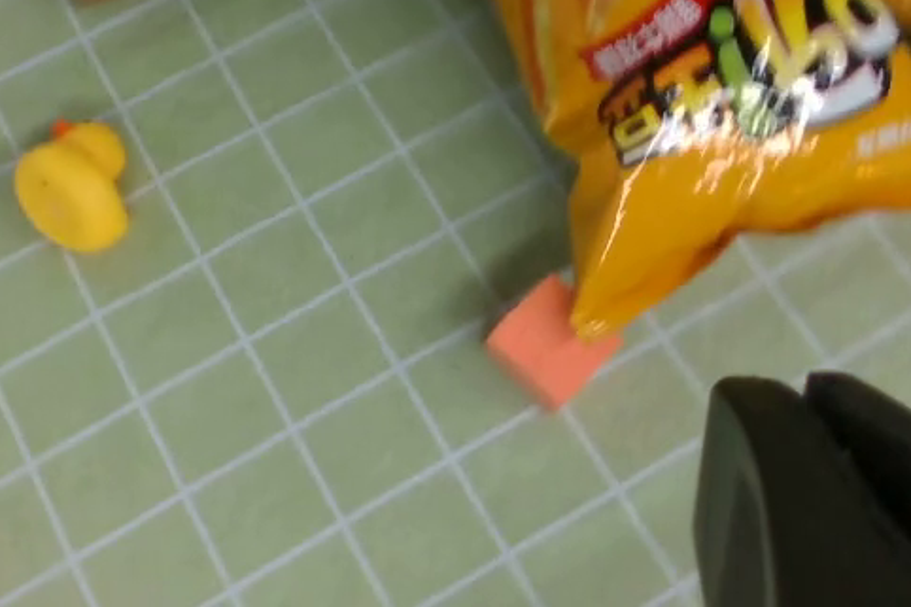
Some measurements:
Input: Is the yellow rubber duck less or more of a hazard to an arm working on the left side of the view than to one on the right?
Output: More.
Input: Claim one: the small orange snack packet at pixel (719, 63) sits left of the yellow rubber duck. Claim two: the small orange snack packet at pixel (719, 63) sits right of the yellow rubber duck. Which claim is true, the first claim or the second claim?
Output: The second claim.
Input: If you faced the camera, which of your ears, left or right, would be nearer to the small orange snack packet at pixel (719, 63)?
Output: Left.
